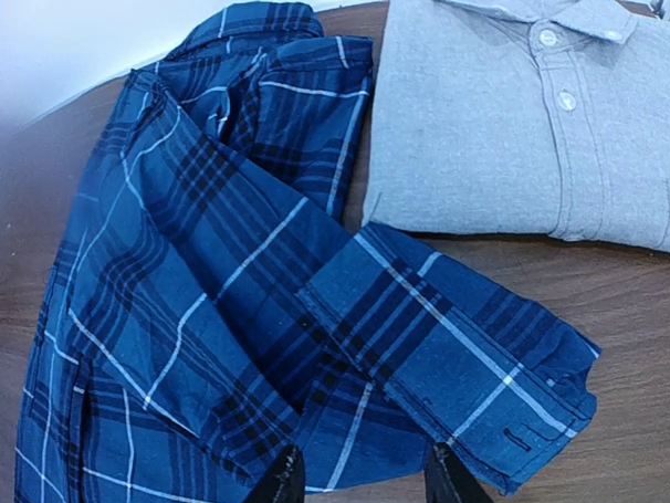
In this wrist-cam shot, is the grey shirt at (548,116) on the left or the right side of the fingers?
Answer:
Right.
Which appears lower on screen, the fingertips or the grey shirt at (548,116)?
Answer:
The fingertips.
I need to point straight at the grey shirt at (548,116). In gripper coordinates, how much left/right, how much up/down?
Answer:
Right: 4.1 in; up: 3.5 in.
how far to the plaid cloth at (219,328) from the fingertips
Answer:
Roughly 4.6 in.
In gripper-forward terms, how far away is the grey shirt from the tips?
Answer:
Roughly 5.3 in.
